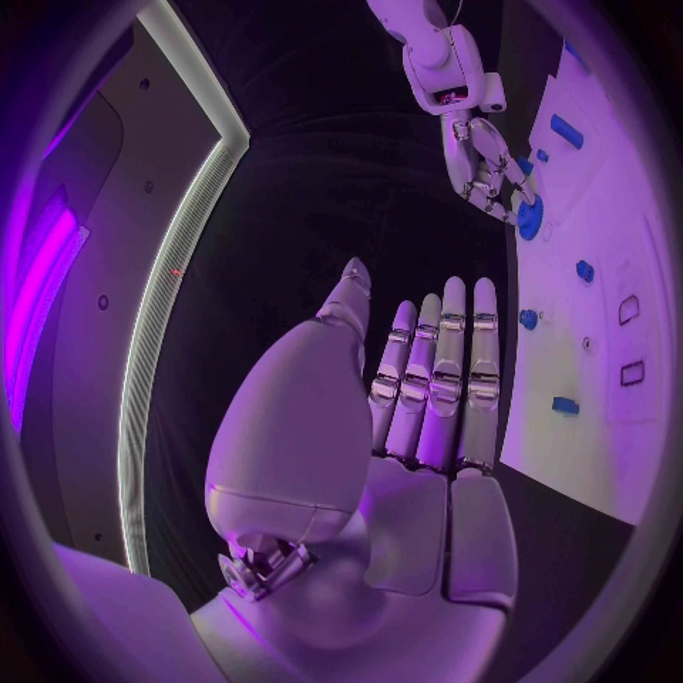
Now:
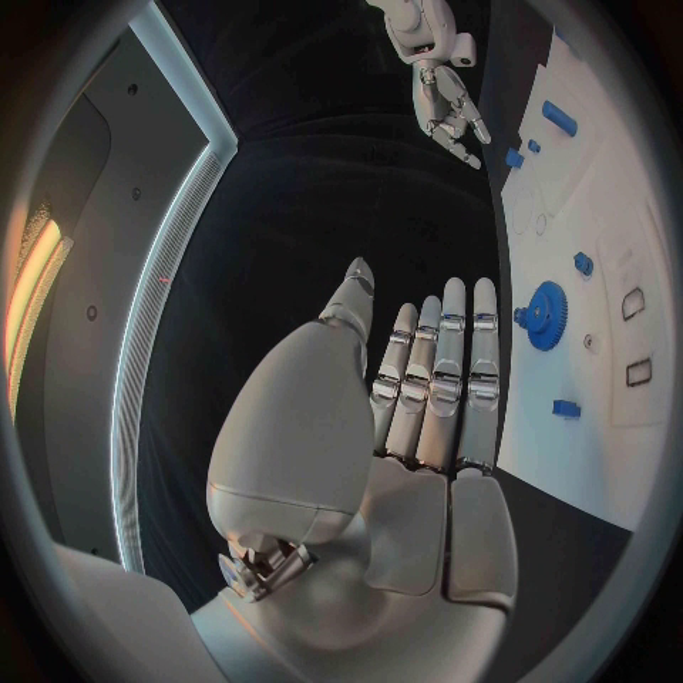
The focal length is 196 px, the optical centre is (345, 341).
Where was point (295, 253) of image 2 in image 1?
[306, 249]
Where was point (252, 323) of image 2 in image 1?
[263, 316]
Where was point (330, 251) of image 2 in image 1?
[341, 247]
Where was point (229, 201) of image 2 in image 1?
[241, 195]
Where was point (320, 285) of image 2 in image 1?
[331, 280]
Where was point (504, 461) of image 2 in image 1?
[506, 455]
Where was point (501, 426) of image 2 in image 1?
[504, 423]
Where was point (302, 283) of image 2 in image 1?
[313, 278]
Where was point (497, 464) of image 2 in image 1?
[498, 461]
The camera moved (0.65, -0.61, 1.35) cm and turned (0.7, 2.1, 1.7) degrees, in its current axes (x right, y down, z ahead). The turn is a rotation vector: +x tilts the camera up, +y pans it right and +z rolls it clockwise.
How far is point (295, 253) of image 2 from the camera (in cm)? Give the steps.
Match in image 1: (306, 249)
Lens distortion: too large to triangulate
Depth ≈ 67.3 cm
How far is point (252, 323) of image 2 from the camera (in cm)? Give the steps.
Match in image 1: (263, 316)
Lens distortion: too large to triangulate
Depth ≈ 64.9 cm
